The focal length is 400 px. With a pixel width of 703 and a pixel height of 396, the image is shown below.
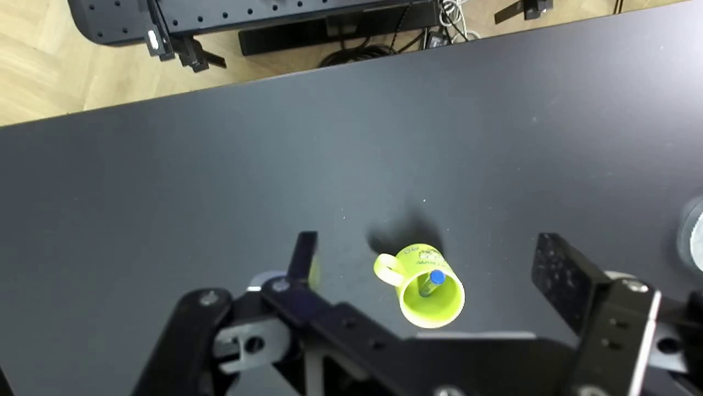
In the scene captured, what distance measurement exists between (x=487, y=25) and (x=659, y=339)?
4.810ft

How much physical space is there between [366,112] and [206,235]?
0.29 meters

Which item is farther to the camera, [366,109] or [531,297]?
[531,297]

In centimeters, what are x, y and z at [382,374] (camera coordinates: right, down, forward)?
(0.5, 3.2, 7.5)

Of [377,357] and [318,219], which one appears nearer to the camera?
[377,357]

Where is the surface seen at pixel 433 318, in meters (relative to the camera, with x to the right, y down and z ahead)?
(0.107, 0.160, 0.543)

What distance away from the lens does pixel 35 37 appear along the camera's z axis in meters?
1.33

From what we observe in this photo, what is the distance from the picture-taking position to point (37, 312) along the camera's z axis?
0.61 metres

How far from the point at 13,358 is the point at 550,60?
3.004 ft

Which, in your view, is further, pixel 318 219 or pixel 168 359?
pixel 318 219

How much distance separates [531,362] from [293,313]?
2.23 inches

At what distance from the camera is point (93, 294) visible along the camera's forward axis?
607 millimetres

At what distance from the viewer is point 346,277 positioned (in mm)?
626

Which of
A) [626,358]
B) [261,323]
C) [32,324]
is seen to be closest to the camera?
[626,358]

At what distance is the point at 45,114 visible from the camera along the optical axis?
138.4 cm

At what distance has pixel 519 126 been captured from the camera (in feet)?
1.90

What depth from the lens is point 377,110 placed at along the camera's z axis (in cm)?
56.0

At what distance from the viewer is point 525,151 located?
58.9 centimetres

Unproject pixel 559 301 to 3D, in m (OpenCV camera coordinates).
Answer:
(0.072, 0.036, 0.141)

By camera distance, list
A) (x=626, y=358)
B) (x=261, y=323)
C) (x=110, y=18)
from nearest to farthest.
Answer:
(x=626, y=358) < (x=261, y=323) < (x=110, y=18)

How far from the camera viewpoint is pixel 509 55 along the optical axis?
1.814 ft

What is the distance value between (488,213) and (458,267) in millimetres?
97

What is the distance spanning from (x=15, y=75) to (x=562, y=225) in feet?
5.54
